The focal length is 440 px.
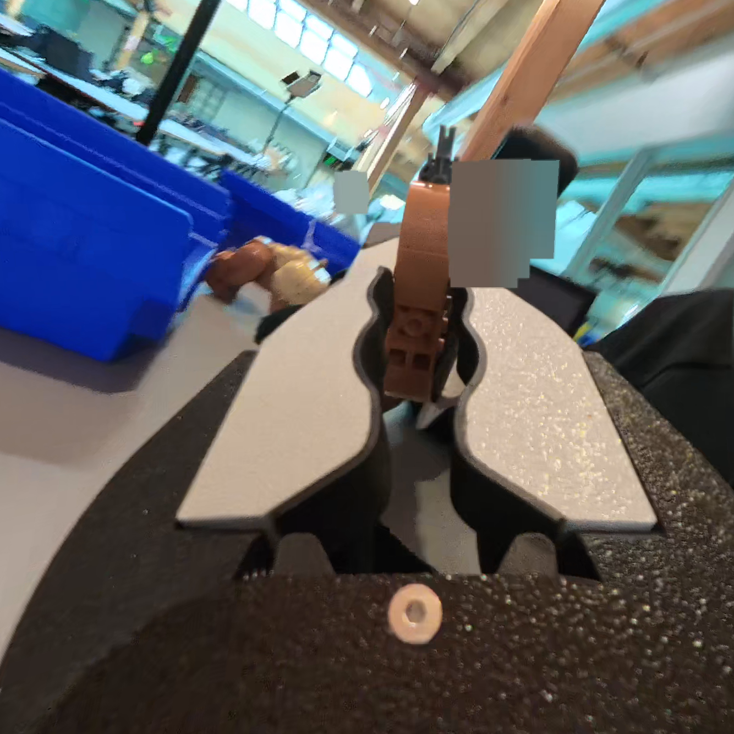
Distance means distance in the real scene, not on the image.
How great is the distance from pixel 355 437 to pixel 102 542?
3.6cm

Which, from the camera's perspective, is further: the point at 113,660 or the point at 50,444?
the point at 50,444

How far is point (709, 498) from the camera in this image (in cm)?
6.2

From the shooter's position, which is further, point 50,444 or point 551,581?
point 50,444

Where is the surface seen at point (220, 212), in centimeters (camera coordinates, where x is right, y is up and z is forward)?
(-13.7, 15.2, 43.3)

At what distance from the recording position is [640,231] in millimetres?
4071

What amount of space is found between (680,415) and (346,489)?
308 millimetres

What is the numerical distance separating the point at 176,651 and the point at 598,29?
3.132 meters

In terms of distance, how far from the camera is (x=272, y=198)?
0.820 meters

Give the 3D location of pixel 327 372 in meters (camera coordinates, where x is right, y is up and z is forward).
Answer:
(-0.007, 0.000, 0.090)

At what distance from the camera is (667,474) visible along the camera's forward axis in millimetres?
66

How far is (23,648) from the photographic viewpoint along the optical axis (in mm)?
59

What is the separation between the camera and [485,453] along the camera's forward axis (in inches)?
2.82

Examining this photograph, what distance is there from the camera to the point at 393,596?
5.4 centimetres

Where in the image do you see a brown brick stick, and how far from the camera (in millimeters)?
(419, 286), 125 millimeters

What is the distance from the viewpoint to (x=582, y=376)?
83mm
